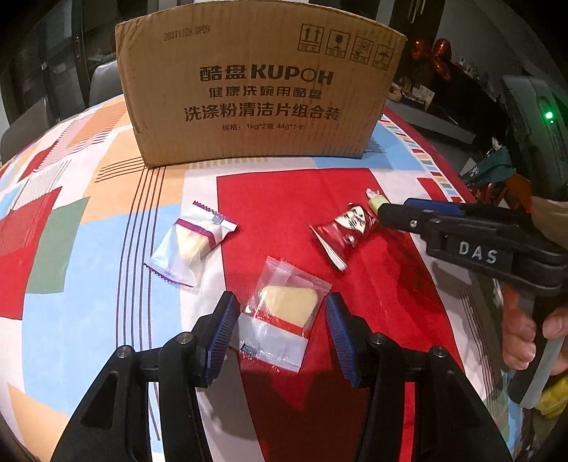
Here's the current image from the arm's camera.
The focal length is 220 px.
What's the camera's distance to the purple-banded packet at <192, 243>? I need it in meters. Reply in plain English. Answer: Depth: 0.133 m.
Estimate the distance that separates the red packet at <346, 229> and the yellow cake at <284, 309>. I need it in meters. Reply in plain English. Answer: Straight line: 0.067 m.
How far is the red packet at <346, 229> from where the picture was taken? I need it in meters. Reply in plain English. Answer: 0.142 m, roughly.
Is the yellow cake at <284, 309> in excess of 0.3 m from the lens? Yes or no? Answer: no
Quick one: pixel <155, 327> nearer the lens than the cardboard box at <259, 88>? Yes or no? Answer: yes
